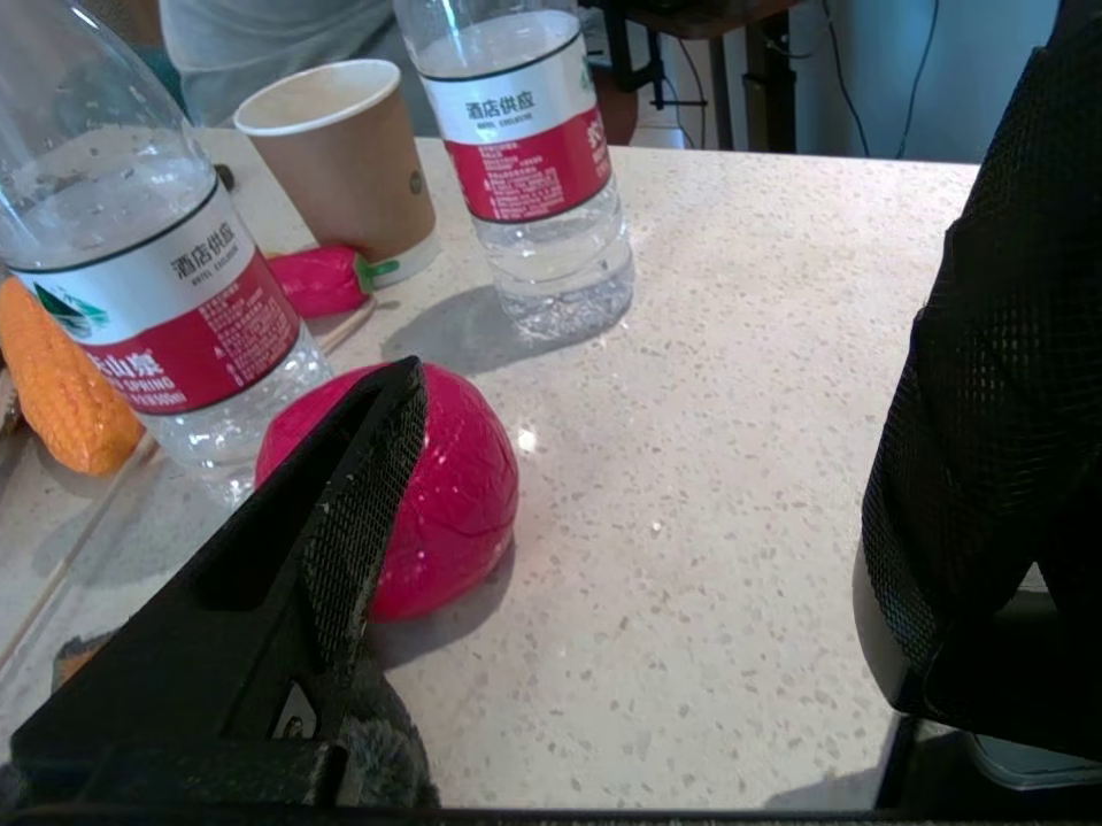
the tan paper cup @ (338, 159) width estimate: 0.067 m
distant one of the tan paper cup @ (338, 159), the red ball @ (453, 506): the tan paper cup
